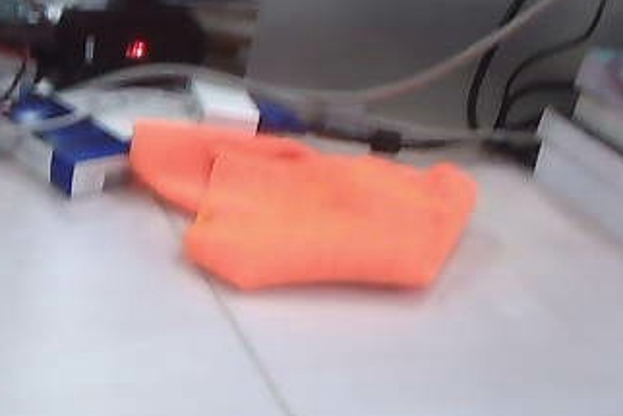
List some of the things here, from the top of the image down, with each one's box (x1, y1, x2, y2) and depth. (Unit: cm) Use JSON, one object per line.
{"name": "black electronic device", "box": [41, 4, 205, 85], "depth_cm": 59.8}
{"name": "orange cloth", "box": [130, 122, 476, 288], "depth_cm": 50.7}

